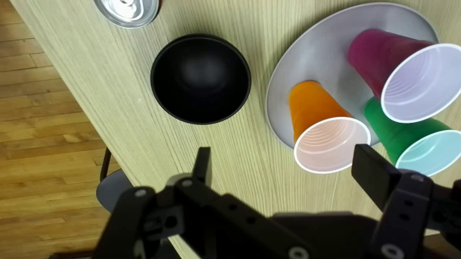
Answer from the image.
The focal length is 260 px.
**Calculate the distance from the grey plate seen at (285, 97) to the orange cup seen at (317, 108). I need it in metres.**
That's roughly 0.093 metres.

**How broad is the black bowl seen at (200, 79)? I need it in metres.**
Something like 0.121 metres.

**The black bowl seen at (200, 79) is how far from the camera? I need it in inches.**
I'd say 14.5 inches.

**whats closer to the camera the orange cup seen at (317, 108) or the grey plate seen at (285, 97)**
Looks like the orange cup.

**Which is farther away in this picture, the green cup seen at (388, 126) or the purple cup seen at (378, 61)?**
The green cup is further away.

